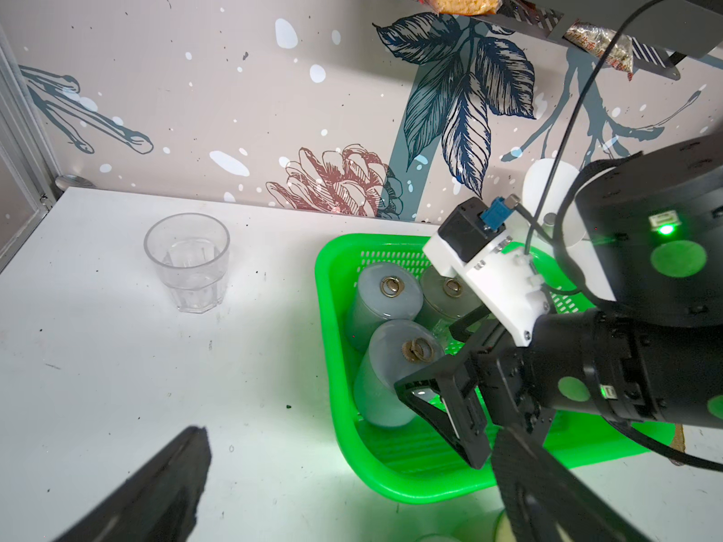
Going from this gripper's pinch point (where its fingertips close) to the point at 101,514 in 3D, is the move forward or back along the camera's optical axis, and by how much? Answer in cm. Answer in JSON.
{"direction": "back", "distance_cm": 3.5}

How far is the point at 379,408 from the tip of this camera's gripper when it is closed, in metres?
0.205

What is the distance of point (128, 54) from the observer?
38.9 cm

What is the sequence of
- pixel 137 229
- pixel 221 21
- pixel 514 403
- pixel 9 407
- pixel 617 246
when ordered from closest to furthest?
pixel 617 246 < pixel 514 403 < pixel 9 407 < pixel 221 21 < pixel 137 229

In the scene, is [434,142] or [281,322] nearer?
[281,322]

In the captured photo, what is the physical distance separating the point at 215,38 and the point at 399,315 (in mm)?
415

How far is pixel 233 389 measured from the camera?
0.327m

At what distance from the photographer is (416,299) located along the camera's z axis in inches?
13.47

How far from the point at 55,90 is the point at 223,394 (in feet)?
1.489

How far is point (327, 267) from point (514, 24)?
0.298m

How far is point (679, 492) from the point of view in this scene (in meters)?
0.385

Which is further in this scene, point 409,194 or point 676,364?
point 409,194

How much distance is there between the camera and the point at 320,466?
303 mm

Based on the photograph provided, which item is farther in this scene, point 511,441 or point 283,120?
point 283,120

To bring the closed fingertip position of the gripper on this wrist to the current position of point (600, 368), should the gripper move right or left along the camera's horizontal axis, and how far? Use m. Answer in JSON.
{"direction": "right", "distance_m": 0.120}

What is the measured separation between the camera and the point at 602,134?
60.5cm

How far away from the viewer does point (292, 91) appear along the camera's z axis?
450 millimetres

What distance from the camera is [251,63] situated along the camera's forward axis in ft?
1.378

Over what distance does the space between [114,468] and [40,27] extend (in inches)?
19.16

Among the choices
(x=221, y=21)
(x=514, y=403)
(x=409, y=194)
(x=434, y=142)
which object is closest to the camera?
(x=514, y=403)

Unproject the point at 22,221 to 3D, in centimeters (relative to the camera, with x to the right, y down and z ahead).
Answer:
(-48.8, -6.6, 42.1)

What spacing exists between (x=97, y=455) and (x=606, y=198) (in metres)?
0.403

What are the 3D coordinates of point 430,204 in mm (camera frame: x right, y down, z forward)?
(141, -129, 627)

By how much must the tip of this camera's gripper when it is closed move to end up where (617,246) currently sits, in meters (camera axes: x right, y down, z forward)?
(0.106, -0.058, 0.030)

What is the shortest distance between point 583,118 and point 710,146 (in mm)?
579

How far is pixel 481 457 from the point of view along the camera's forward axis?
19.1 centimetres

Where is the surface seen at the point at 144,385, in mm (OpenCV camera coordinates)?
(-223, 110, 308)
